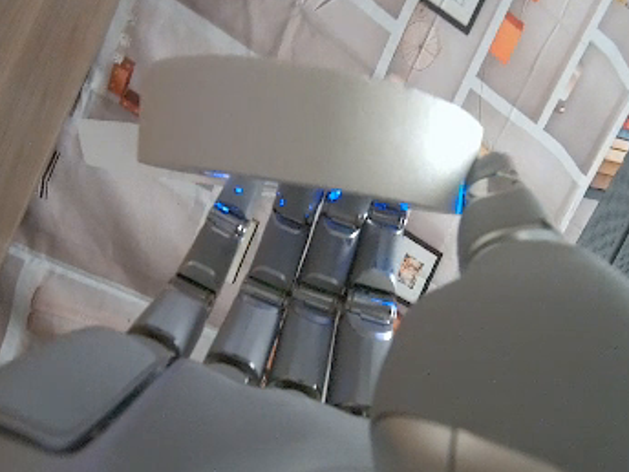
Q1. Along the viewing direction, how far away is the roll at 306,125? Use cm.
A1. 9.2cm

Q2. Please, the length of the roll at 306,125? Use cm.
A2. 8.9cm

